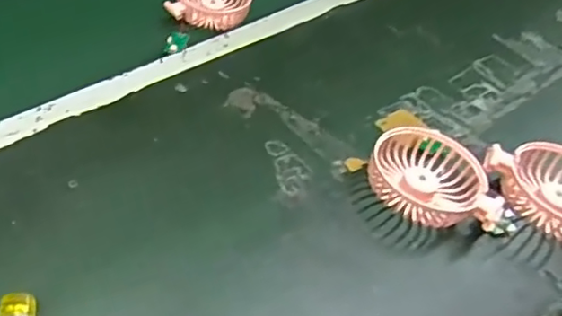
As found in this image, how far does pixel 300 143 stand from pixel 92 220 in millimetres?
208

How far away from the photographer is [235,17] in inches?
27.23

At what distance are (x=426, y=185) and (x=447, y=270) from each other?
70 millimetres

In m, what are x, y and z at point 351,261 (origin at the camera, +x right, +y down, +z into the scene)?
(0.049, 0.078, 0.485)

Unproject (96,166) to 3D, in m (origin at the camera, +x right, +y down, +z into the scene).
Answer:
(-0.154, 0.008, 0.478)

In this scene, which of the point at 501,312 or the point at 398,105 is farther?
the point at 398,105

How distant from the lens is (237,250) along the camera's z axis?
0.463 m

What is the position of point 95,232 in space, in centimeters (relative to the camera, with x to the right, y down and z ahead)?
(-14.1, 5.7, 43.7)

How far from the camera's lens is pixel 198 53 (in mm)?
627

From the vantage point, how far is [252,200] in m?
0.498

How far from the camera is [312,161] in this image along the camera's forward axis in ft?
1.796

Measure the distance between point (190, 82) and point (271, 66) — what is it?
0.095m

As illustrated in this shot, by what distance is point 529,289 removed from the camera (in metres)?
0.519

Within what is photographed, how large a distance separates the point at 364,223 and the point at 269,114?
132 mm

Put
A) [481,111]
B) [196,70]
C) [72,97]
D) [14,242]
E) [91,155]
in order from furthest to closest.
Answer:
1. [481,111]
2. [196,70]
3. [72,97]
4. [91,155]
5. [14,242]

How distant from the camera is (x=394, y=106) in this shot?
2.066ft

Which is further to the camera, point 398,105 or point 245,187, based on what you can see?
point 398,105

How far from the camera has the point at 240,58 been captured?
629mm

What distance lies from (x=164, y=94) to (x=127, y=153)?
8.5cm

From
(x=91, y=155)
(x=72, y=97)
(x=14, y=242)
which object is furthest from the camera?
(x=72, y=97)

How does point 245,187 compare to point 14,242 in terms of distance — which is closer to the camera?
point 14,242

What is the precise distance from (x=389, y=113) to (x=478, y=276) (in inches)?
6.74

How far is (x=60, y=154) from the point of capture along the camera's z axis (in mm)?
474
